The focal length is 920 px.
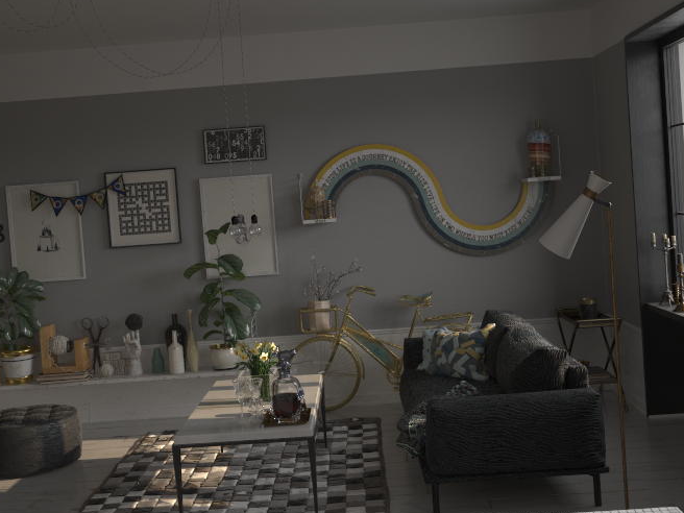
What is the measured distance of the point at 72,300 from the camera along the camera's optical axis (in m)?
7.42

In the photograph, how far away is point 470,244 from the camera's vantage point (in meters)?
7.31

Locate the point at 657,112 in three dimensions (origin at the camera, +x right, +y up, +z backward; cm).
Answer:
(214, 98, -629)

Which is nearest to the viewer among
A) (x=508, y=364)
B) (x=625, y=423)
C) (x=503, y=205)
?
(x=508, y=364)

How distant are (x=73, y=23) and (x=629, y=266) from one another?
429 centimetres

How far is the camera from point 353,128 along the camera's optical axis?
7.30 metres

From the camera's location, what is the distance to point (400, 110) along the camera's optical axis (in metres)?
7.28

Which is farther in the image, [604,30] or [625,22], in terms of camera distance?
[604,30]

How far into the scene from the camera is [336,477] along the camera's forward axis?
5.52m

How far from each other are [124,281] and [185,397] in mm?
1060

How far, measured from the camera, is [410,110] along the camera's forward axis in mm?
7283

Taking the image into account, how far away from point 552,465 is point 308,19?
373 centimetres

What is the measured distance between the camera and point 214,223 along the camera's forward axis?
7343 millimetres

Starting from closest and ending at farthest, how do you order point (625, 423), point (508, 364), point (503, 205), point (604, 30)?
point (508, 364)
point (625, 423)
point (604, 30)
point (503, 205)

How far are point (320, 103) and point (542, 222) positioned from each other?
200 cm

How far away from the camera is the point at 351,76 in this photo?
7.28m

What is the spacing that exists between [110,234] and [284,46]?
2042 millimetres

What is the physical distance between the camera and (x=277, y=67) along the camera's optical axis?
7.28 m

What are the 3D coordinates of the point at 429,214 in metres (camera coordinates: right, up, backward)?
(0.69, 0.34, -7.30)

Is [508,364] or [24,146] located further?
[24,146]

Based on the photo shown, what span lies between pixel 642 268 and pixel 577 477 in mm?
1760

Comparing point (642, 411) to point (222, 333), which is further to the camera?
point (222, 333)

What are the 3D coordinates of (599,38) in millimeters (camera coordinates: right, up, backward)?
(1958, 1666, -7024)
